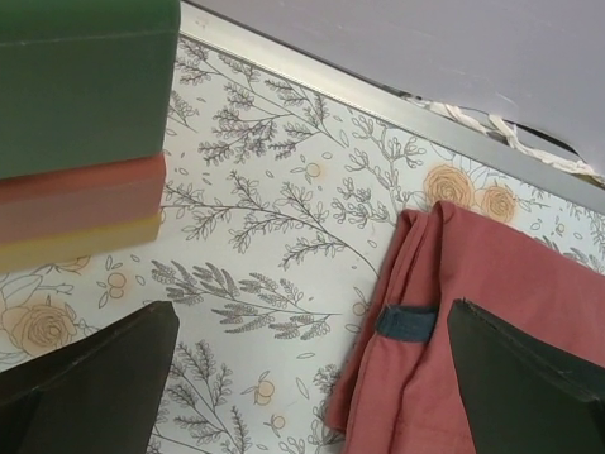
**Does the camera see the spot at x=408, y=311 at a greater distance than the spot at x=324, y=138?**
nope

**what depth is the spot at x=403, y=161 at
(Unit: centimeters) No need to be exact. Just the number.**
33

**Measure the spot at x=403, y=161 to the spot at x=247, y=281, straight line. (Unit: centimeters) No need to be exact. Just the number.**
13

